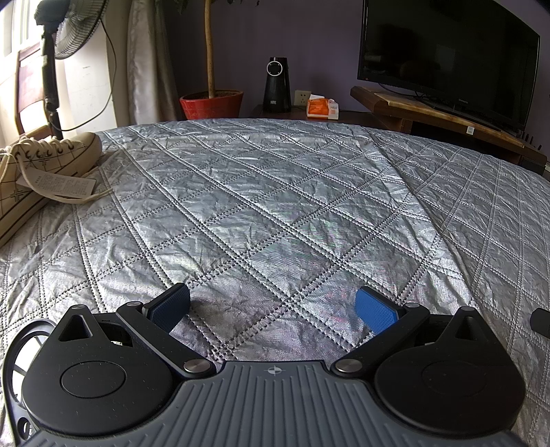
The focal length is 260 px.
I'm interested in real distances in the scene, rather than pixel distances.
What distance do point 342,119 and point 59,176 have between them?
1.032 metres

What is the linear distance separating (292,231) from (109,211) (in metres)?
0.186

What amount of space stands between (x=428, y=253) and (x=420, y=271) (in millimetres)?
25

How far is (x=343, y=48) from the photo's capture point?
3.387ft

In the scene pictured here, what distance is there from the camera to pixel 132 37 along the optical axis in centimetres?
71.2

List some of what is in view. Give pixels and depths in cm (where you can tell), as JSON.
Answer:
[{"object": "shoe", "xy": [37, 171]}, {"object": "quilted bed", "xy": [275, 206], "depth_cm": 23.6}]

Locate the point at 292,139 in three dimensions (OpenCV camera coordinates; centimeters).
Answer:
(2.6, -13.9, 37.1)

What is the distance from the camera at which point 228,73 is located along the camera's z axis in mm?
1118

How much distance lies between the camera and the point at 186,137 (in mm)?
384

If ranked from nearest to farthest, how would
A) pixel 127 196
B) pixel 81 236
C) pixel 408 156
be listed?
pixel 81 236, pixel 127 196, pixel 408 156

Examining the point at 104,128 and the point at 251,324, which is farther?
the point at 104,128

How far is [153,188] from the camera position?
26.1 centimetres

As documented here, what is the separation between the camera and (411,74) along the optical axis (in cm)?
82.6

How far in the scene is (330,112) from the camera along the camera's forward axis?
968 mm

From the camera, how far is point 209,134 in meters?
0.391

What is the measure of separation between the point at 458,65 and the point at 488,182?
90.9 centimetres

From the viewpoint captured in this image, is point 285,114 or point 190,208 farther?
point 285,114

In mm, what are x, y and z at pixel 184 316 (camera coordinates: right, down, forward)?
(-54, 51, 142)
